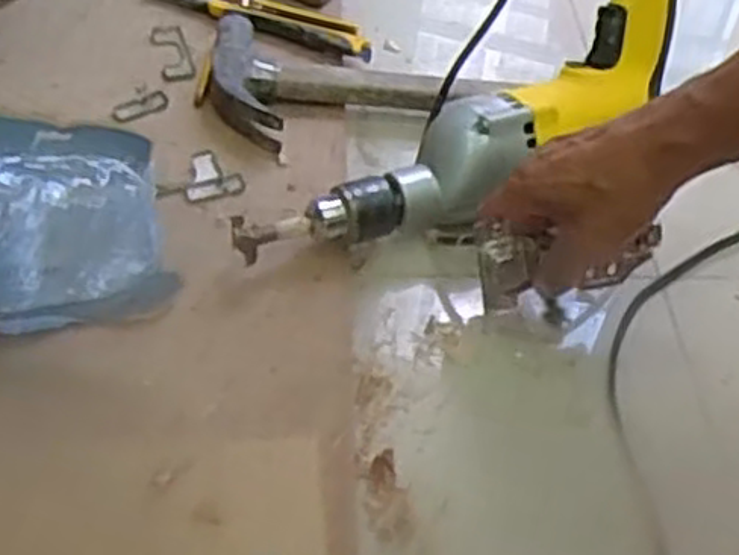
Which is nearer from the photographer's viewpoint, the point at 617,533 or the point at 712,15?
the point at 617,533

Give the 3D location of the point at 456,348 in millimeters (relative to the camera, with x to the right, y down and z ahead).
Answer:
(56, 45, 644)

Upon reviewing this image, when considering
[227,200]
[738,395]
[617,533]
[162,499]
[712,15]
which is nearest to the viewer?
[162,499]

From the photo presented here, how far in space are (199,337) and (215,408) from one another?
5.3 centimetres

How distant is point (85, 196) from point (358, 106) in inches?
8.95

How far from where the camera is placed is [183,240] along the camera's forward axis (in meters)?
0.667

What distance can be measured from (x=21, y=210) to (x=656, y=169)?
38.4 centimetres

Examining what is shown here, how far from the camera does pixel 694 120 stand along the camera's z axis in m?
0.488

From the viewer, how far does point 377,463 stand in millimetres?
578

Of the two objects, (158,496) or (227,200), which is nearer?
(158,496)

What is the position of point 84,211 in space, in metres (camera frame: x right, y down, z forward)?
(-0.183, -0.042, 0.650)

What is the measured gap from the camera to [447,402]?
61.9 cm

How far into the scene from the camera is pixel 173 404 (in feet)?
1.913

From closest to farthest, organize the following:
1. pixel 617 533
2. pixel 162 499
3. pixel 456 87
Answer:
pixel 162 499
pixel 617 533
pixel 456 87

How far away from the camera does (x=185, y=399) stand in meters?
0.589

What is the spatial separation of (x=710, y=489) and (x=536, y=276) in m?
0.160

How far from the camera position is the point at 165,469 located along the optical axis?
51.5cm

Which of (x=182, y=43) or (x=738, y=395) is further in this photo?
(x=182, y=43)

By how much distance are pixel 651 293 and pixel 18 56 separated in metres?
0.511

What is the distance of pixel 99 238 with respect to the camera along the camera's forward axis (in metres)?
0.640

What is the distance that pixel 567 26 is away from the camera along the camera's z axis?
3.013 ft

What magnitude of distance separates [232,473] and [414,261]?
0.227 metres

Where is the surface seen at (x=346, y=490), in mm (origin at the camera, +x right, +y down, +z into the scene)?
(-13, 120, 571)
